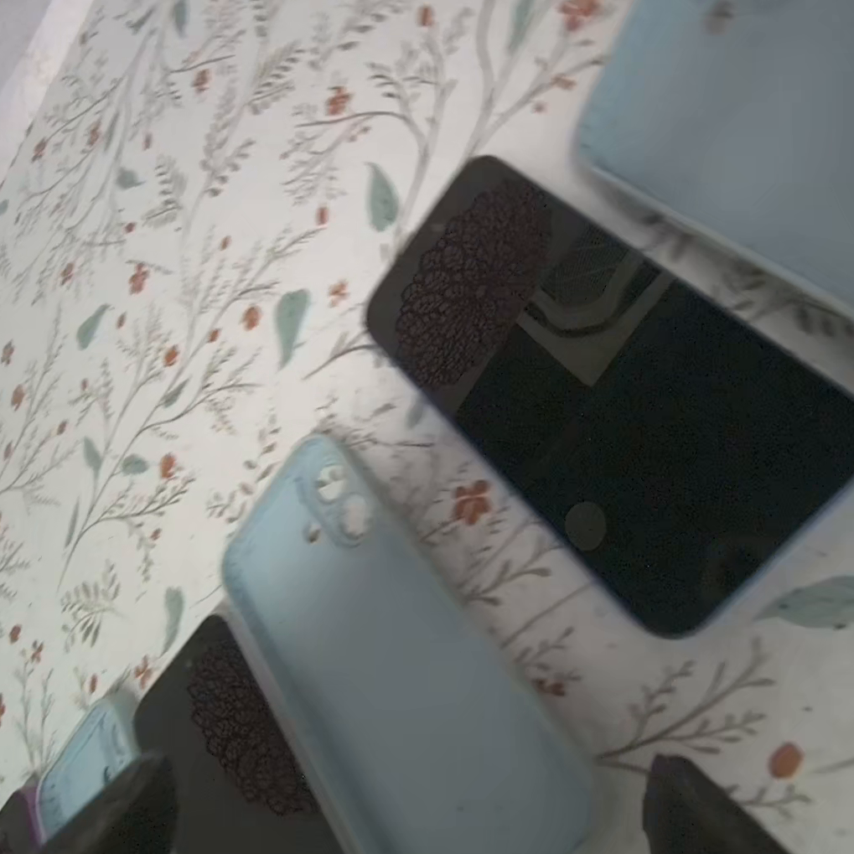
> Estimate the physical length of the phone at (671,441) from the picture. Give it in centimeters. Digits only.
14.7
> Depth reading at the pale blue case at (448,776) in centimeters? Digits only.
17.0
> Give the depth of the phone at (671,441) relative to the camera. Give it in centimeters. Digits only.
15.0
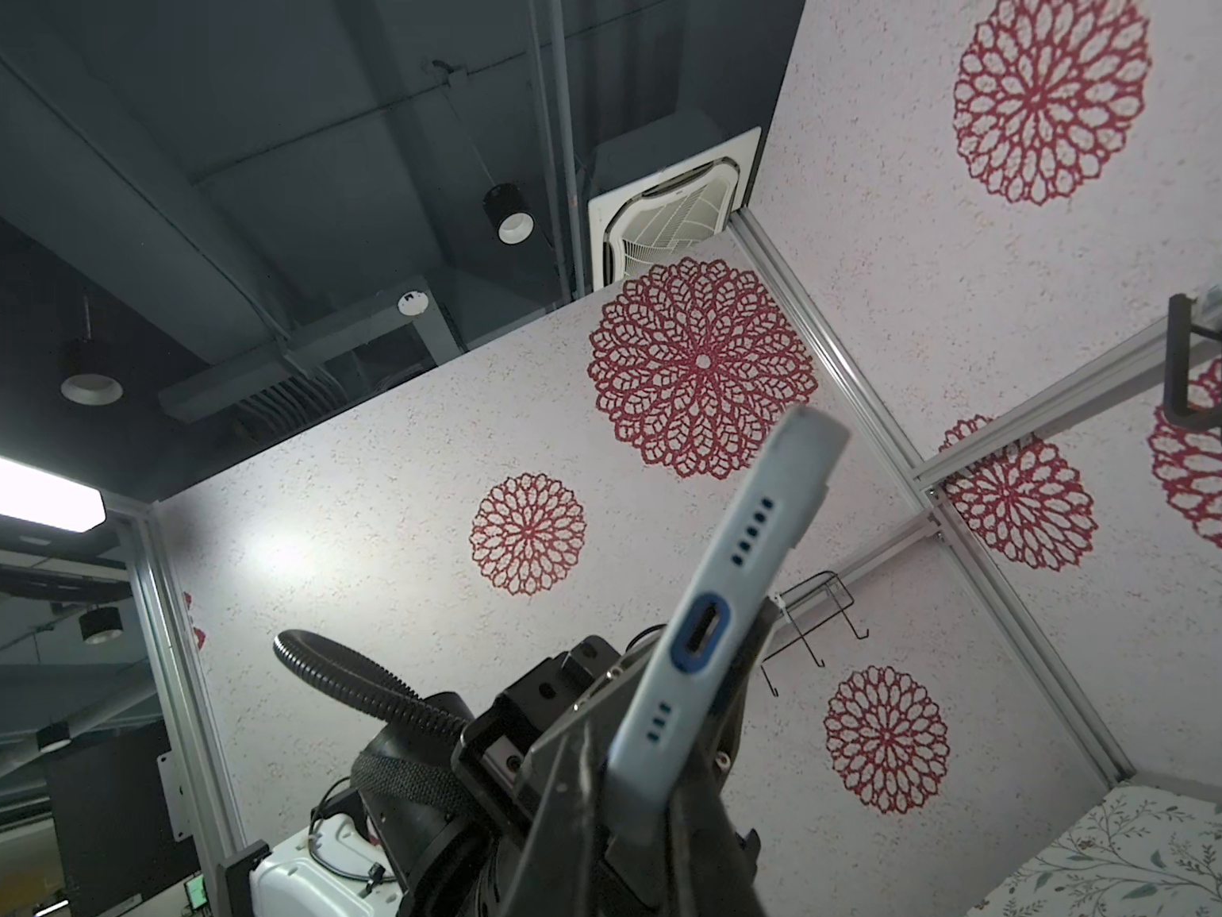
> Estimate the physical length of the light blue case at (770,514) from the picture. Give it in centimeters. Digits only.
6.7
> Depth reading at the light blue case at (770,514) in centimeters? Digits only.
7.7
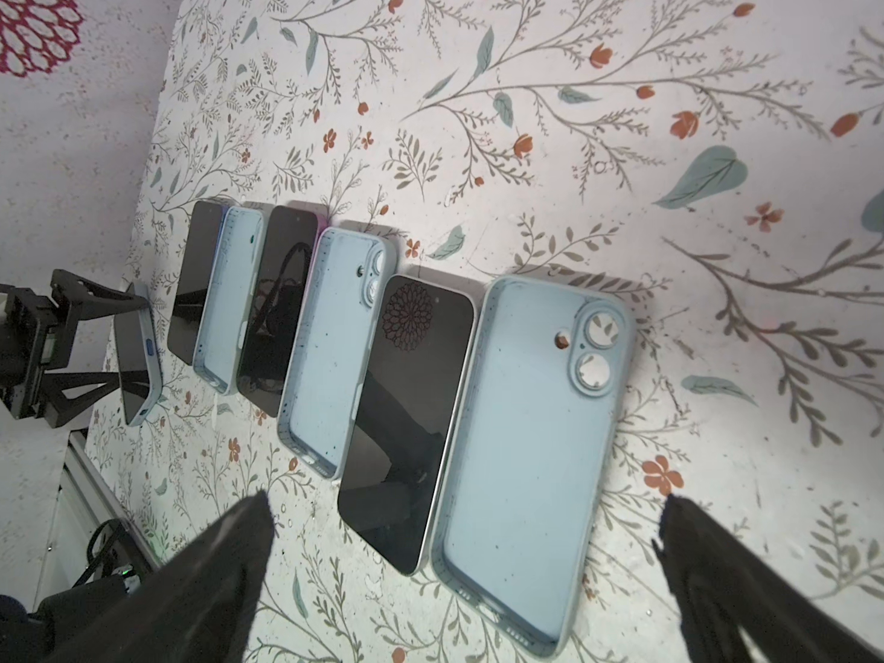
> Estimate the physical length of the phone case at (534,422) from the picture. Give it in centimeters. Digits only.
15.3
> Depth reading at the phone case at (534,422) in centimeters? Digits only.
19.4
